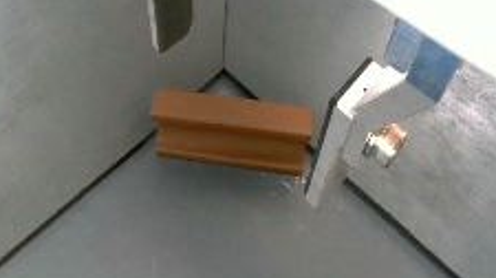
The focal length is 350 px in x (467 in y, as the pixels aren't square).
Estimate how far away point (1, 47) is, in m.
0.29
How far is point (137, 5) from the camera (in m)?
0.35
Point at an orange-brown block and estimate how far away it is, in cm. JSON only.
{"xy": [217, 129], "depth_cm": 33.1}
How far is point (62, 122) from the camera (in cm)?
31.9
